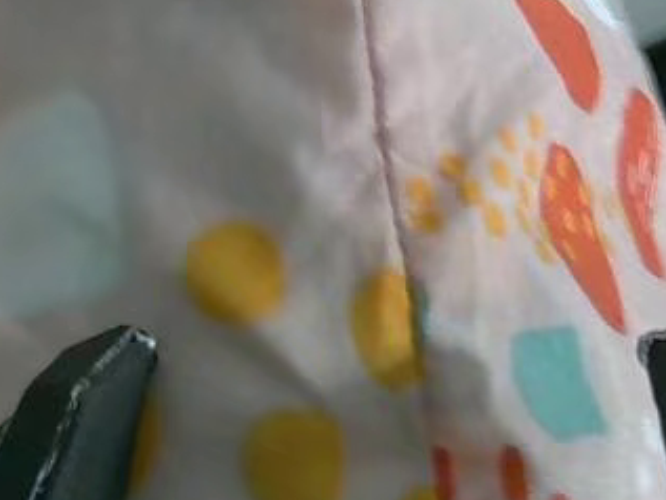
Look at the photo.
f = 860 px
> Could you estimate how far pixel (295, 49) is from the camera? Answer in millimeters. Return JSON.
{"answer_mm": 125}
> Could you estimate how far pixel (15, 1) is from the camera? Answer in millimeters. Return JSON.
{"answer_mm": 135}
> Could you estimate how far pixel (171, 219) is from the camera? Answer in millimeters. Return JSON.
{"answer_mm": 119}
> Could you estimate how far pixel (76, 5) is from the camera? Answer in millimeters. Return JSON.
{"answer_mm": 131}
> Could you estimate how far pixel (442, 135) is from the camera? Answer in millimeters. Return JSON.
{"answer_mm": 126}
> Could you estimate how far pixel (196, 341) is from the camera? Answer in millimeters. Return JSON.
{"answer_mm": 113}
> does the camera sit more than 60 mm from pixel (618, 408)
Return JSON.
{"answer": true}
